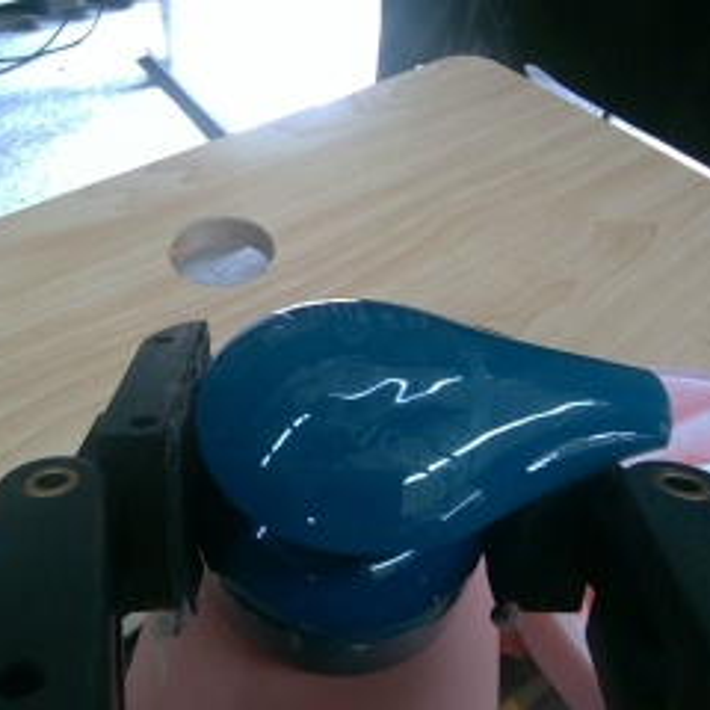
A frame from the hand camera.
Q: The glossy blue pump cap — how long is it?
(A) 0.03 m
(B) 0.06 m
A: B
